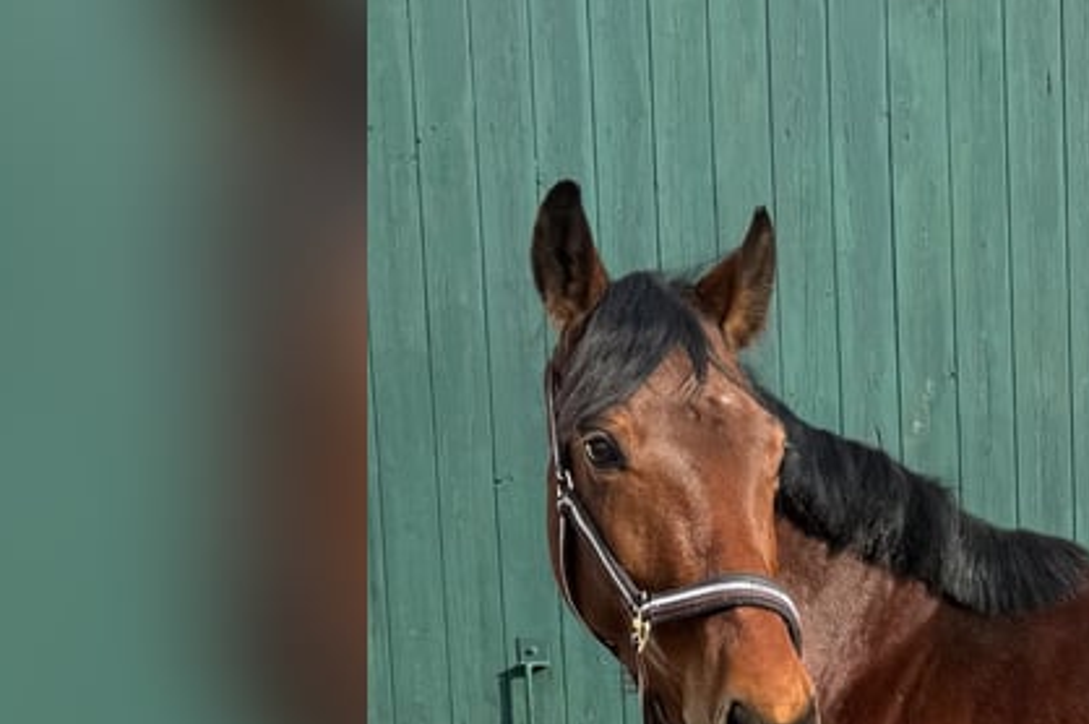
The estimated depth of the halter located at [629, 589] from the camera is 2.96 metres.
